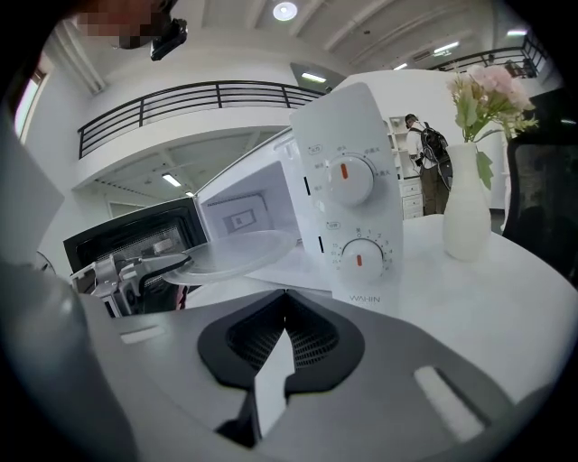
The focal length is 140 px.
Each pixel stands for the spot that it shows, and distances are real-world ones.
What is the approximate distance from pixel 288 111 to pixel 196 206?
311.0cm

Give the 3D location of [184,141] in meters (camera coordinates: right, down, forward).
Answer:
(-1.740, -1.435, 1.738)

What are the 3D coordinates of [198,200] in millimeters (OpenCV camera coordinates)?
(-241, -69, 324)

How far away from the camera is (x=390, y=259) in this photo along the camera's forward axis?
109mm

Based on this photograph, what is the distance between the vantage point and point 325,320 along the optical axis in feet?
0.215

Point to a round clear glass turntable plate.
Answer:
(231, 254)

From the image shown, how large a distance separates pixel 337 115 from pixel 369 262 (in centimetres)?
12.8

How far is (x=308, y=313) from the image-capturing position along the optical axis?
78 mm

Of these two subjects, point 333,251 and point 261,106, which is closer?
point 333,251

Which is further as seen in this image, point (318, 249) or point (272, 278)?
point (272, 278)

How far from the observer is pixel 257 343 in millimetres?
72

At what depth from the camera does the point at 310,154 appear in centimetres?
11.7

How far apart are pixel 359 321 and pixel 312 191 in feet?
0.364

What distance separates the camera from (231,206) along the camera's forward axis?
421mm

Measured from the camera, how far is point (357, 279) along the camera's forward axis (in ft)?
0.381

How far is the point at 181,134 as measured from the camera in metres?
1.575

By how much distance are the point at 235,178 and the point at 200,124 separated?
2.525 meters
